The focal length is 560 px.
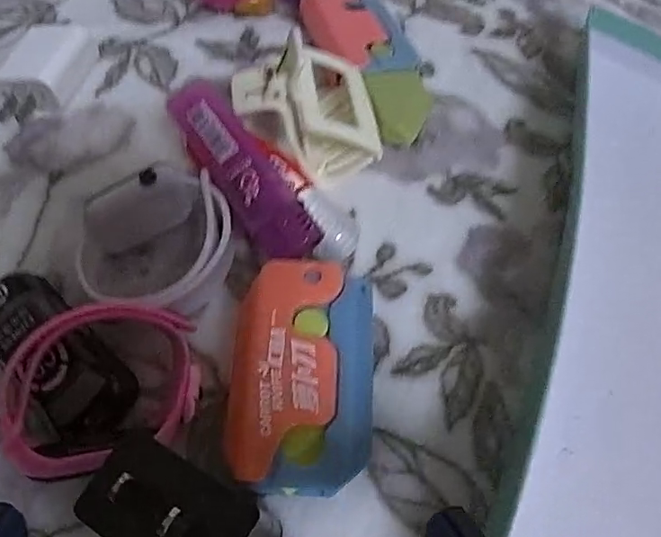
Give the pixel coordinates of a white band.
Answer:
(153,244)

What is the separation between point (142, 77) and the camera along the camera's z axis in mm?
254

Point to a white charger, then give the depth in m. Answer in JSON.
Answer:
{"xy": [47, 68], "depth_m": 0.226}

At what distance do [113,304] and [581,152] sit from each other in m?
0.174

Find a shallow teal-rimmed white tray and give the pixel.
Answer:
[571,280]

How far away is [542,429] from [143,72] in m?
0.237

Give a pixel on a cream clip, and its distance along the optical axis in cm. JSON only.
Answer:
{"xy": [315, 113], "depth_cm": 19.2}

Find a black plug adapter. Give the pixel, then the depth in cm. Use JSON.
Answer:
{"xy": [180, 524], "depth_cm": 10.7}

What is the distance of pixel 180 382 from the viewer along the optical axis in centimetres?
16.0

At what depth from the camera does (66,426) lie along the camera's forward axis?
0.148 meters

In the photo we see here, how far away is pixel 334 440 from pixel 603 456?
0.311ft

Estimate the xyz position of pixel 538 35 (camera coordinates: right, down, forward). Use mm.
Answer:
(121, -133, 279)

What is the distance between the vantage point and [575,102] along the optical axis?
0.234 m

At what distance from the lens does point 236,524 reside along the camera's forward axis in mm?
109

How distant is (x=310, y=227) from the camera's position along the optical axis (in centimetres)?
17.9

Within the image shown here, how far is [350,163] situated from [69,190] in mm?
118

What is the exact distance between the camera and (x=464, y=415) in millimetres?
173

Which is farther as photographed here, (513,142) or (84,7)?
(84,7)

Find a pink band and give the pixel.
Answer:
[96, 388]

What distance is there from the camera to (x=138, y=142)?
0.230m

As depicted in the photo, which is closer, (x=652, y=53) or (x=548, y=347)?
(x=548, y=347)

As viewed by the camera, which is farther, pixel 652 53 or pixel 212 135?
pixel 652 53

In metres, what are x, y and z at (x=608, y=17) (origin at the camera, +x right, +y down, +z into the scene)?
(0.154, -0.138, 0.251)
